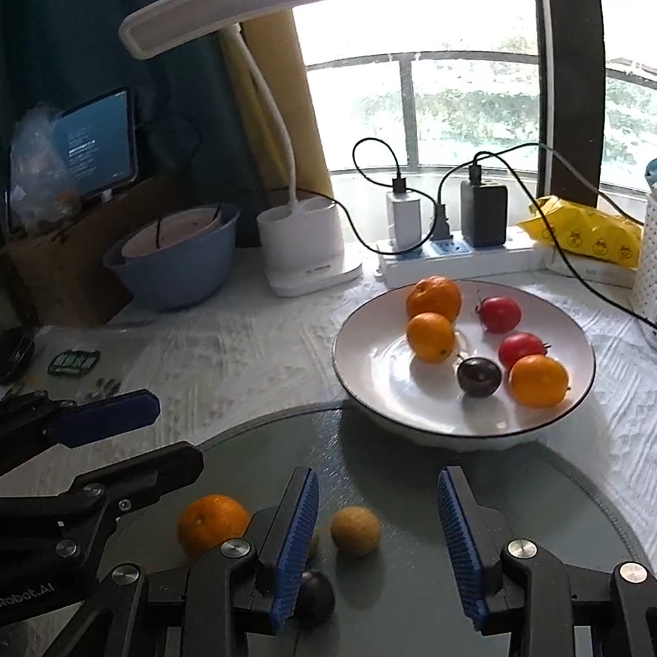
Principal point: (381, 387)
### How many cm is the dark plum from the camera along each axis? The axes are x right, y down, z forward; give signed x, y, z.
(6.1, -0.1, 22.3)

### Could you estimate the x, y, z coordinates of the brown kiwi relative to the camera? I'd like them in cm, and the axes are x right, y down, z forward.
(-0.9, 7.0, 16.5)

